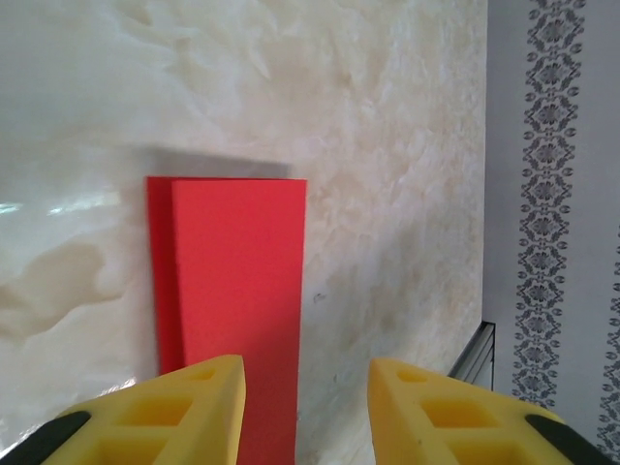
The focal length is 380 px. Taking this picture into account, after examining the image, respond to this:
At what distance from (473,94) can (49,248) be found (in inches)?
20.59

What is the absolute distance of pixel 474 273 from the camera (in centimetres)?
57.3

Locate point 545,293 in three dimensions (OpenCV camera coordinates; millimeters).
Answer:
(419, 99, 654)

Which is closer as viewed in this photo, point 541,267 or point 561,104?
point 561,104

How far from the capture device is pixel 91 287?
14.4cm

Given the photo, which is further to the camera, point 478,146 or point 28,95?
point 478,146

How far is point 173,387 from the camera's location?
0.072 metres

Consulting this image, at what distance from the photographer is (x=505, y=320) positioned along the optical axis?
0.705m

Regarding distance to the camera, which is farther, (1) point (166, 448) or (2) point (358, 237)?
(2) point (358, 237)

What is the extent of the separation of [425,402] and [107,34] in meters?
0.159

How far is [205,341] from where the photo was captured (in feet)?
0.556

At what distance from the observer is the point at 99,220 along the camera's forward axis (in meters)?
0.144

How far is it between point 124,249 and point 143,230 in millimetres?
11

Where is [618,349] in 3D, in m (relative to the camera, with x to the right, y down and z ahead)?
(0.511, 0.184, 0.612)

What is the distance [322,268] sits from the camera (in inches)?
10.33

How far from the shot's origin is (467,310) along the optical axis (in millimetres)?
559

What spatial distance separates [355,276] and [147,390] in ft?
0.774

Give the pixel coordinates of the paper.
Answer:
[237,292]
